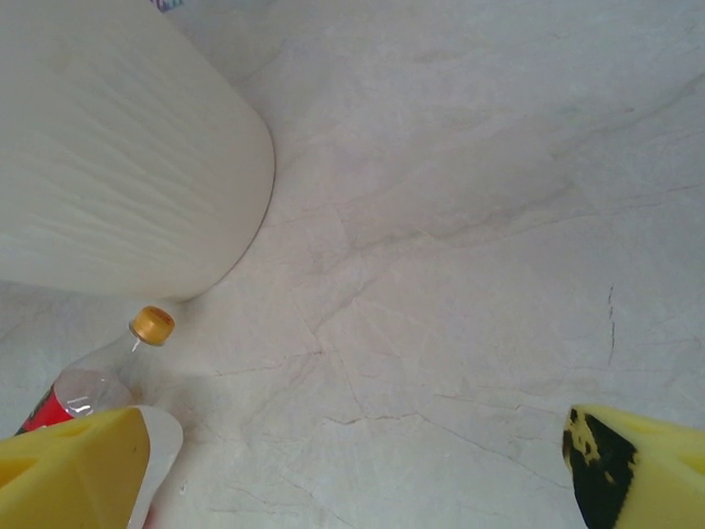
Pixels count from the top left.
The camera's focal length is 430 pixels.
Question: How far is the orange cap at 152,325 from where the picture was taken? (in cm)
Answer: The orange cap at 152,325 sits about 34.6 cm away.

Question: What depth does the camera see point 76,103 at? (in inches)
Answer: About 9.4 in.

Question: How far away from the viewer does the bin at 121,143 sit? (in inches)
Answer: I'd estimate 10.5 in.

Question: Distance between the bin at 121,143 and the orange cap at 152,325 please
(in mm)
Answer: Best guess: 148 mm.

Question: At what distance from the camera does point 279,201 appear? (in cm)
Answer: Roughly 37.7 cm from the viewpoint.

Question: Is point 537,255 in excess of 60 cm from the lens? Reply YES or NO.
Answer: NO

